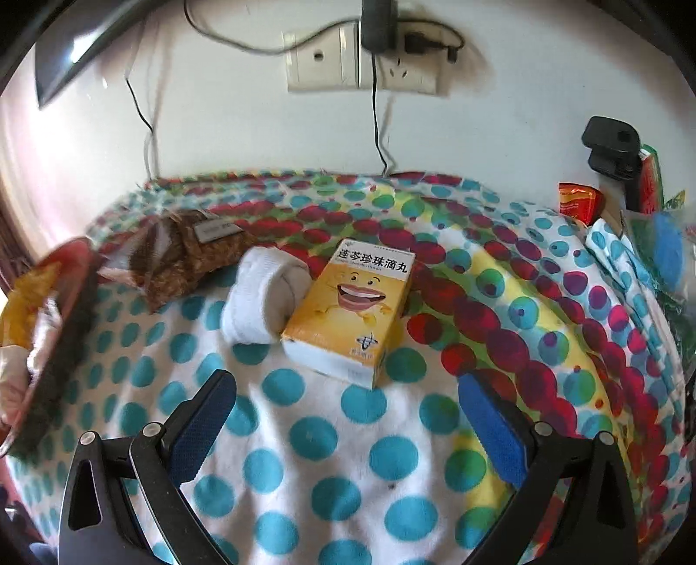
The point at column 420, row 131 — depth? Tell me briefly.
Depth: 25.9 centimetres.

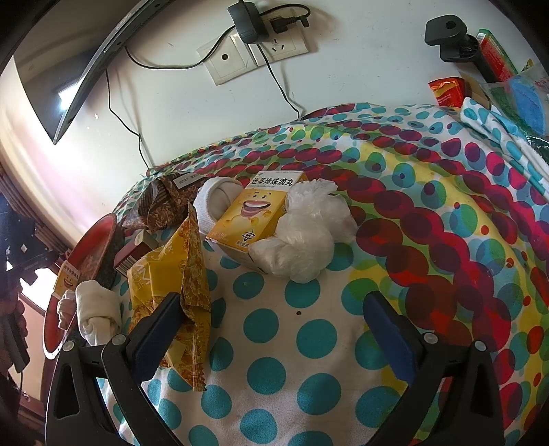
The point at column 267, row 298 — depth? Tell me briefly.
Depth: 14.0 centimetres.

